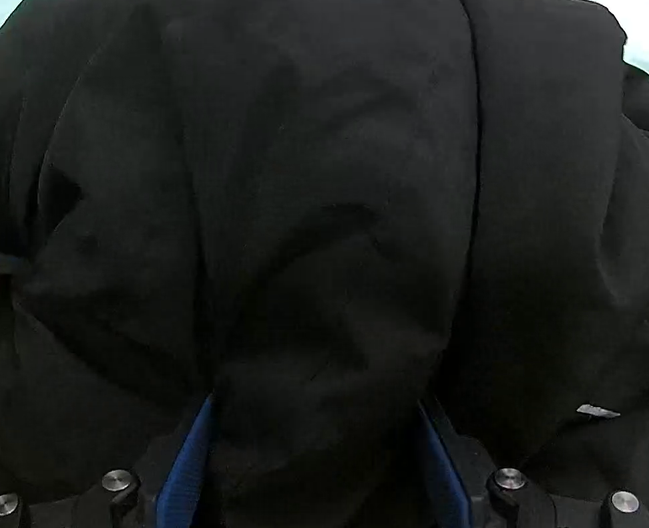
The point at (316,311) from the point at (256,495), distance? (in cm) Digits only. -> 5.1
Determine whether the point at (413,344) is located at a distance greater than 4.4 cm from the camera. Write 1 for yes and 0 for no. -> 1
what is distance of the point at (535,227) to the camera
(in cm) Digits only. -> 9.7
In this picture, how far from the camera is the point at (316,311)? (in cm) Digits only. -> 10.2
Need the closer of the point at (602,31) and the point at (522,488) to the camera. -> point at (522,488)
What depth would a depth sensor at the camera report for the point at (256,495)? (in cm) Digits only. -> 9.5
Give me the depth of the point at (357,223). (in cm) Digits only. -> 10.0
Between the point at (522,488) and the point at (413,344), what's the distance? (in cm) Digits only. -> 4.5
